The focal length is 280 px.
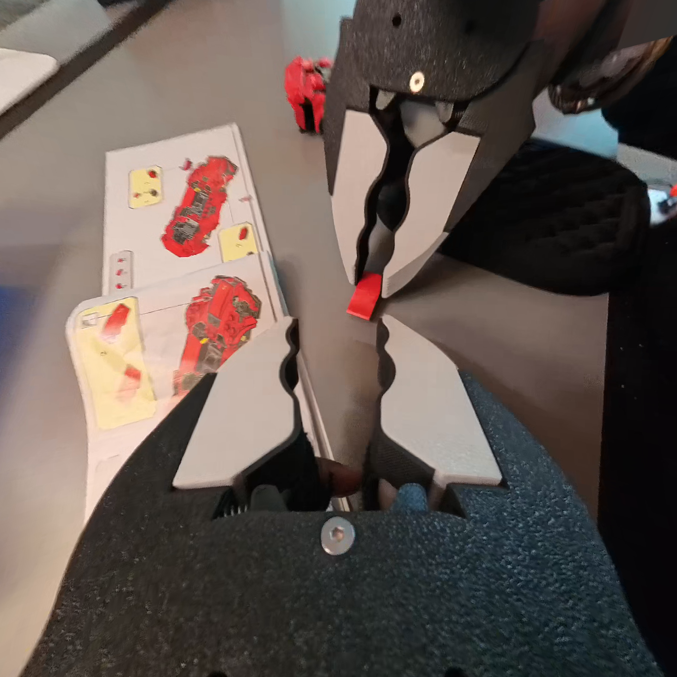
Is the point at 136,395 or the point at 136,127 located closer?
the point at 136,395

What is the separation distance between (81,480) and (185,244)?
0.168m

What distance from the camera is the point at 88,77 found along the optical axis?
33.1 centimetres

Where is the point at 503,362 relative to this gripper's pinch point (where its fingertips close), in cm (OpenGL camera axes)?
(10.1, -2.3, -2.9)

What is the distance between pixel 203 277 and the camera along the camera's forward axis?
0.599 ft

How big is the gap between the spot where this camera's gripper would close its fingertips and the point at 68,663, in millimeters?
124

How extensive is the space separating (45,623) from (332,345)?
19.5 cm

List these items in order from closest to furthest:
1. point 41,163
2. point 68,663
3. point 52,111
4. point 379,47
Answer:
point 68,663 → point 379,47 → point 41,163 → point 52,111

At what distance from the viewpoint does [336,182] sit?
0.160 metres

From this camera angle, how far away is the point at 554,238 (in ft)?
0.599

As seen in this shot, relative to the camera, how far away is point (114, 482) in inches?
2.46

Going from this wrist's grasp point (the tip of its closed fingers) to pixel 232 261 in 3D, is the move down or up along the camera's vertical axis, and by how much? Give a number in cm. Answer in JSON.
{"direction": "up", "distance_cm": 4.3}

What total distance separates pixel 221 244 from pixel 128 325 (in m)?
0.090

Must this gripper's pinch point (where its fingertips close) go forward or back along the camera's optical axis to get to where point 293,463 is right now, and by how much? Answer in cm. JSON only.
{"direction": "back", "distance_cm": 7.1}

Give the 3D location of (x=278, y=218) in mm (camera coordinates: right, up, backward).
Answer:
(-49, 97, -230)

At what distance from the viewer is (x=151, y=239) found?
0.228 meters

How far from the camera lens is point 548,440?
0.508 ft

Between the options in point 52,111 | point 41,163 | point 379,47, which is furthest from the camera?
point 52,111

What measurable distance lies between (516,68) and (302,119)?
0.654ft

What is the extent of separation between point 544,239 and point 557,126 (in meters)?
0.159

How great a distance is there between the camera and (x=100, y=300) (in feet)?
0.598

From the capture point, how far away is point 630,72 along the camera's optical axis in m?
0.163

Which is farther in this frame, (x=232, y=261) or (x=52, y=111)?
(x=52, y=111)

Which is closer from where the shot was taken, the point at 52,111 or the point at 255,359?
the point at 255,359

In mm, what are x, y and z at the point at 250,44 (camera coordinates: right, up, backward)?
(-106, 352, -340)

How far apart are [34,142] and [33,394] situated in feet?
0.921

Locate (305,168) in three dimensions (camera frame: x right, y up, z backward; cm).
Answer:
(-2.9, 15.0, -25.1)
